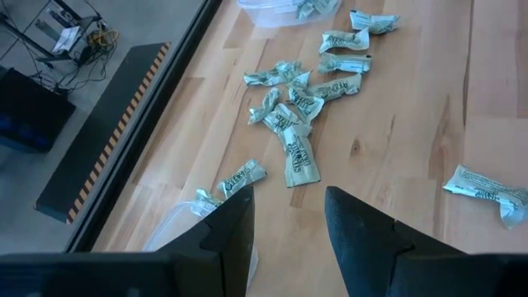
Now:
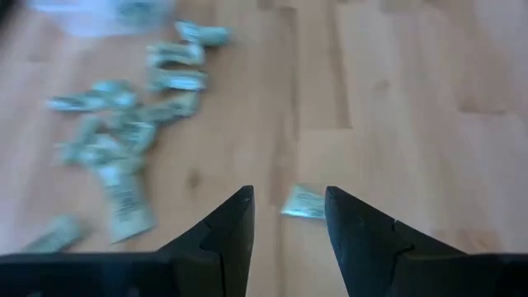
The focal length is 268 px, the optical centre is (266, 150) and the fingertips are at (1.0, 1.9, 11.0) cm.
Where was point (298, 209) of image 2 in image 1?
[461, 186]
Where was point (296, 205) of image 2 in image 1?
[460, 183]
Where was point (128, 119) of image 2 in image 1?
[302, 93]
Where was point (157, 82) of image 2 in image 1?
[327, 64]
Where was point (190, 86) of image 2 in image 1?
[356, 68]
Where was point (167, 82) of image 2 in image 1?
[335, 65]
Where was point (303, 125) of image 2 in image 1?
[470, 111]
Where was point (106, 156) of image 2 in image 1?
[284, 121]
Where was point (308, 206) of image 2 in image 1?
[473, 186]
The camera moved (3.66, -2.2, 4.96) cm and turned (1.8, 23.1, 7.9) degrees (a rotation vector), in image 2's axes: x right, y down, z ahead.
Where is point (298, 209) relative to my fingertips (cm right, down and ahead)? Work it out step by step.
Same point in image 1: (461, 186)
Lens distortion: small
Corrected for the turn = (461, 186) rotated by (-1.8, -23.1, -7.9) degrees = (331, 172)
Shift in y = 172 - 209 = -37 px
Pixels from centre = 172 - 150 = 22 px
Depth = (focal length × move down - pixels from centre × move ahead) / shift = (268 × (-2.2) - 22 × 4.96) / (-37) = (-589.6 - 109.12) / (-37) = -698.72 / (-37) = 18.9 cm
Right of the camera = (x - centre x) × depth / focal length = (298 - 266) × 18.9 / 268 = 2.3 cm
Down from the camera = (y - centre y) × depth / focal length = (209 - 150) × 18.9 / 268 = 4.2 cm
From the fingertips = (right, down, depth) - fingertips = (2.3, 4.2, 18.9) - (1.0, 1.9, 11.0) = (1.3, 2.3, 7.9) cm
Would closing now pinch that exact spot? no
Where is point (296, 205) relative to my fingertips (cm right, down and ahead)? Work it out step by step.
Same point in image 1: (460, 183)
Lens distortion: small
Corrected for the turn = (460, 183) rotated by (-1.8, -23.1, -7.9) degrees = (330, 169)
Shift in y = 169 - 205 = -36 px
Pixels from centre = 169 - 150 = 19 px
Depth = (focal length × move down - pixels from centre × move ahead) / shift = (268 × (-2.2) - 19 × 4.96) / (-36) = (-589.6 - 94.24) / (-36) = -683.84 / (-36) = 19.0 cm
Right of the camera = (x - centre x) × depth / focal length = (296 - 266) × 19.0 / 268 = 2.1 cm
Down from the camera = (y - centre y) × depth / focal length = (205 - 150) × 19.0 / 268 = 3.9 cm
From the fingertips = (right, down, depth) - fingertips = (2.1, 3.9, 19.0) - (1.0, 1.9, 11.0) = (1.1, 2.0, 8.0) cm
Would closing now pinch that exact spot? no
